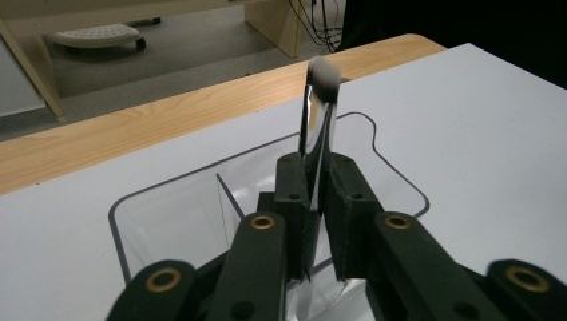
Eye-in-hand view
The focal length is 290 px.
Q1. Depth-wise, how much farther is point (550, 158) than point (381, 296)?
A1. My estimate is 9.0 in.

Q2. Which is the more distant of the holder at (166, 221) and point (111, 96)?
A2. Point (111, 96) is further away.

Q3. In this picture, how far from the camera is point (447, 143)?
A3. Approximately 11.8 in.

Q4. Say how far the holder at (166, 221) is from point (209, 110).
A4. roughly 9.3 in

